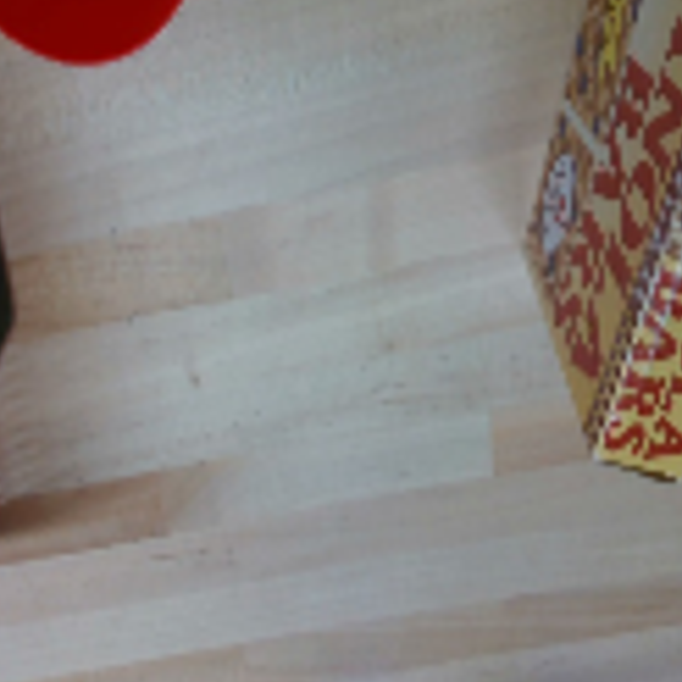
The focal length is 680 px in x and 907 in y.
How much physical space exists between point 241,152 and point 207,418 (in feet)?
0.360

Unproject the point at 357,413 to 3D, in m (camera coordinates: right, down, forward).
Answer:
(0.009, 0.028, 0.360)

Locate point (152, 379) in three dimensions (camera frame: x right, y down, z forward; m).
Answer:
(-0.097, 0.015, 0.352)

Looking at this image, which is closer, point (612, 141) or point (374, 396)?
point (612, 141)

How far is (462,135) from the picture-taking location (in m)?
0.308

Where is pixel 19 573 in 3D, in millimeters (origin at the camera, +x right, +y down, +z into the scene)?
(-184, 100, 396)

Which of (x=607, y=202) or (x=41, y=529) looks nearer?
(x=607, y=202)

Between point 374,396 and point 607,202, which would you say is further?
point 374,396

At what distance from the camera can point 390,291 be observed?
0.336m

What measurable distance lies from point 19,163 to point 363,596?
25.1 centimetres

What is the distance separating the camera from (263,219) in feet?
1.056

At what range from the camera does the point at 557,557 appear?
1.294 feet

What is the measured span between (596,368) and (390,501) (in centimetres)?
15.6

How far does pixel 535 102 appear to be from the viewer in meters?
0.304

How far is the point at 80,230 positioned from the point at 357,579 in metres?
0.209

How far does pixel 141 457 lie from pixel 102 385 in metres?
0.037

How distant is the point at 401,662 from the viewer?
42.2 cm

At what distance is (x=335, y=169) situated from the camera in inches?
12.34

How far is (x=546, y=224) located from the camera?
30.5cm

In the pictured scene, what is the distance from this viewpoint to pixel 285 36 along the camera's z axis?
293mm

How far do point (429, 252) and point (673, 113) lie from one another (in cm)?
12.8
